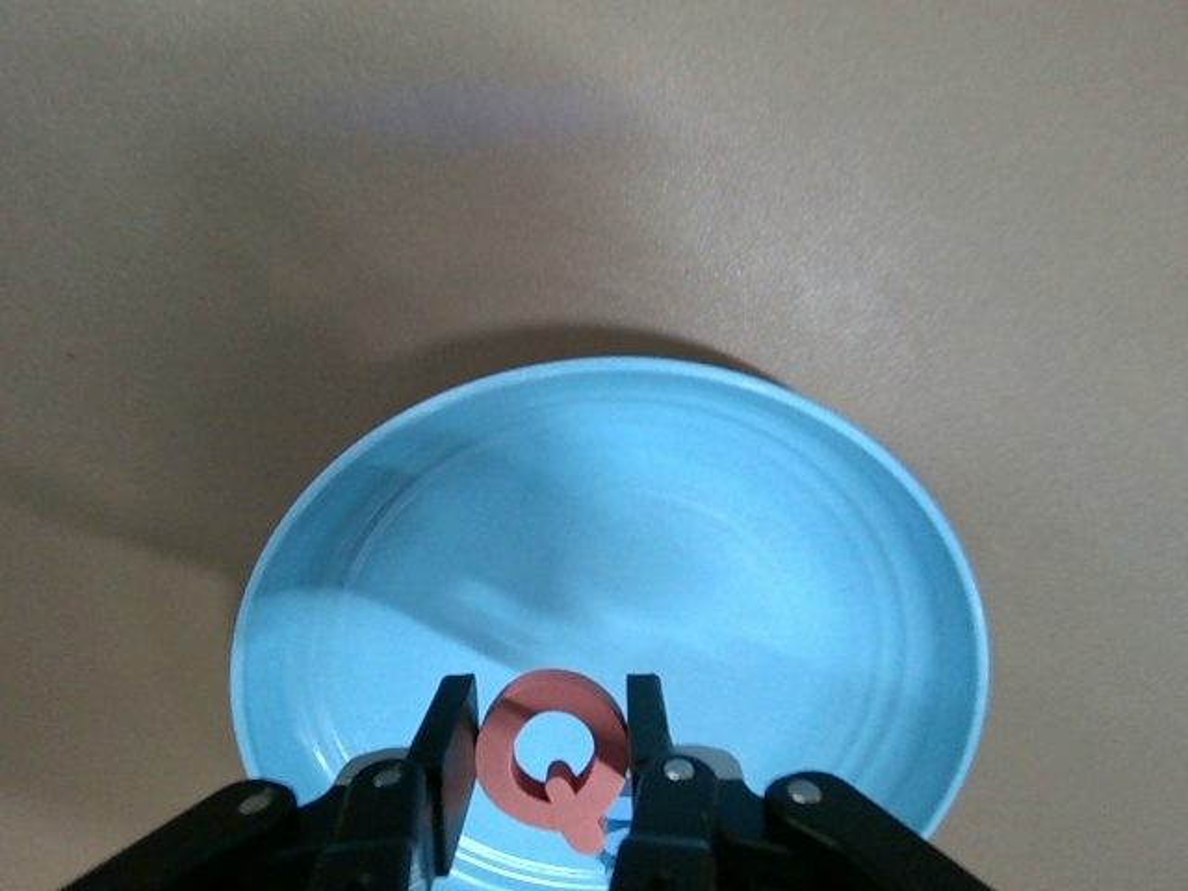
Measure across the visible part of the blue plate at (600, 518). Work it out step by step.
Real size: about 17.6 cm
Opposite edges: (256, 567), (979, 606)
Size in pixels = sqrt((979 - 256)^2 + (606 - 567)^2) = 724 px
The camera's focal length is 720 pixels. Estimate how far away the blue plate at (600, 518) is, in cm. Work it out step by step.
Depth = focal length * real size / size in pixels = 720 * 17.6 / 724 = 17.5 cm
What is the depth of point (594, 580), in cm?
19.7
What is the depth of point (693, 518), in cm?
19.2
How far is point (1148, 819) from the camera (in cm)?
23.5
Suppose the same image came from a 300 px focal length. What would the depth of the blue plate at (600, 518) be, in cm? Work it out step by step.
Depth = focal length * real size / size in pixels = 300 * 17.6 / 724 = 7.3 cm
